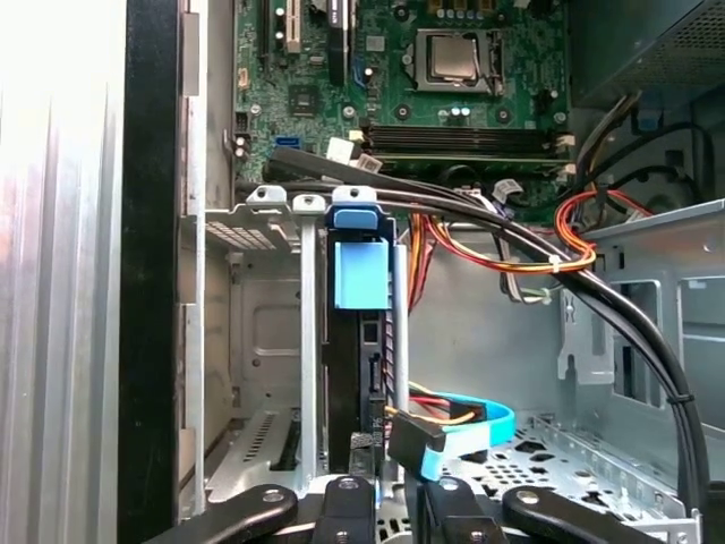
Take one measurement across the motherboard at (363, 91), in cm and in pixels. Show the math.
True size ≈ 24.4 cm
Opposite edges: (236, 91), (566, 91)
Apparent size = 566 − 236 = 330 px
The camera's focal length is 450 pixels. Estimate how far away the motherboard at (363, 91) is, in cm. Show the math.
Depth = focal length × true size / apparent size = 450 × 24.4 / 330 = 33.3 cm
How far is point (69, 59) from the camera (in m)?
0.327
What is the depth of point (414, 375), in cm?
33.1
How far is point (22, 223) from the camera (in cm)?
31.8
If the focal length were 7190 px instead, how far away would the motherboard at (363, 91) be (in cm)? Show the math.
Depth = focal length × true size / apparent size = 7190 × 24.4 / 330 = 531.6 cm
